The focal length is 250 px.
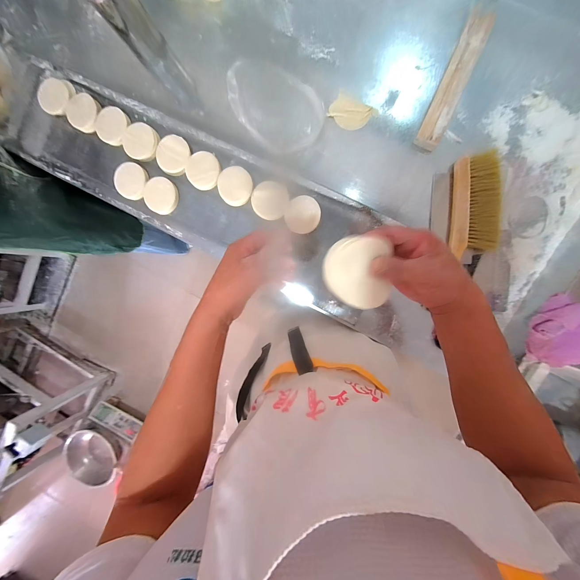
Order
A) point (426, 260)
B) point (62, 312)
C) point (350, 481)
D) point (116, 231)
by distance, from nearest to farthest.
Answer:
point (350, 481) → point (426, 260) → point (116, 231) → point (62, 312)

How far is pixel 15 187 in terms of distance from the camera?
0.693 meters

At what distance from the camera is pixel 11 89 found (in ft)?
2.386

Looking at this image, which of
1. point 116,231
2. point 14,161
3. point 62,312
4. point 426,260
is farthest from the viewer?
point 62,312

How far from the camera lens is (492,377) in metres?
0.317

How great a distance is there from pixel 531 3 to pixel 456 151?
275 mm

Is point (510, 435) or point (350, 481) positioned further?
point (510, 435)

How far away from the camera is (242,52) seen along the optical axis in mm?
629

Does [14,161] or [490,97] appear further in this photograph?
[14,161]

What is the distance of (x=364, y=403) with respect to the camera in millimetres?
303

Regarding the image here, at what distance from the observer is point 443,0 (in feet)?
1.841

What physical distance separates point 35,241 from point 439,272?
111.5 cm

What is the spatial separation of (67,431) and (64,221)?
1692 mm

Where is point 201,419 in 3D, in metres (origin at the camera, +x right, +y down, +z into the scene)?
(-0.118, 0.173, 0.330)

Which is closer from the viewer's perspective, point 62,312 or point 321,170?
point 321,170

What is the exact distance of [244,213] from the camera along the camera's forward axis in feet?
2.037

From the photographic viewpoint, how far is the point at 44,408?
129.6cm

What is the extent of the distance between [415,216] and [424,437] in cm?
49.7

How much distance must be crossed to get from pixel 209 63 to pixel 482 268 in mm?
858

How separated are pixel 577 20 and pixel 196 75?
2.821ft

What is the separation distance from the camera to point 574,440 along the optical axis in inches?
44.76

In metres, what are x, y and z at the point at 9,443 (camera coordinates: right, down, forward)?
(-1.326, 0.726, 1.172)

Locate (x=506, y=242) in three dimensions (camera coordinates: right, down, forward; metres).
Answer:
(0.510, -0.111, 0.583)
